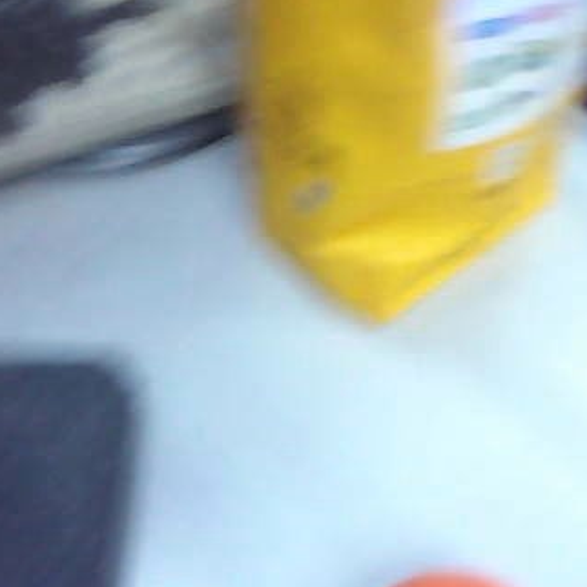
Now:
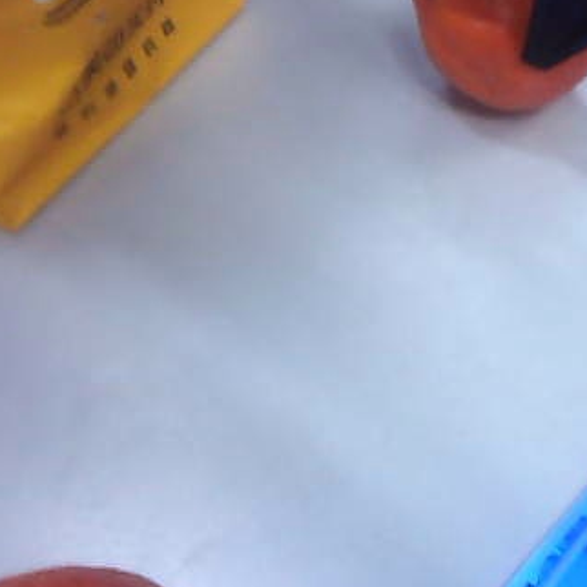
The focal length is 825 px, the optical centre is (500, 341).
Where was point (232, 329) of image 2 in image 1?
[537, 434]
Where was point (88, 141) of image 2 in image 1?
[442, 274]
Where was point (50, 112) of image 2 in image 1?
[444, 251]
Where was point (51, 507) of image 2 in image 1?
[403, 533]
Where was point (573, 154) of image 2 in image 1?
out of view
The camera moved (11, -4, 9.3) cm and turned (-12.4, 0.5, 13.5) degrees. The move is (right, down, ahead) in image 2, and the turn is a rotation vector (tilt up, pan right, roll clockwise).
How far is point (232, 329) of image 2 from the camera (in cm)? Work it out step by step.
In image 1: (537, 434)
Lens distortion: small
Corrected for the turn = (537, 434) rotated by (12.4, -0.5, -13.5) degrees = (529, 246)
Disparity in x = 529 - 232 = 297 px
Pixels from centre = 529 - 500 = 29 px
Depth = (focal length * move right - pixels from centre * move ahead) / disparity = (825 * 11 - 29 * 9.3) / 297 = (9075 - 269.7) / 297 = 8805.3 / 297 = 29.6 cm
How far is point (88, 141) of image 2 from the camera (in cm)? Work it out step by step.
In image 1: (442, 274)
Lens distortion: small
Corrected for the turn = (442, 274) rotated by (12.4, -0.5, -13.5) degrees = (396, 107)
Disparity in x = 396 - 88 = 308 px
Pixels from centre = 396 - 500 = -104 px
Depth = (focal length * move right - pixels from centre * move ahead) / disparity = (825 * 11 - (-104) * 9.3) / 308 = (9075 - (-967.2)) / 308 = 10042.2 / 308 = 32.6 cm
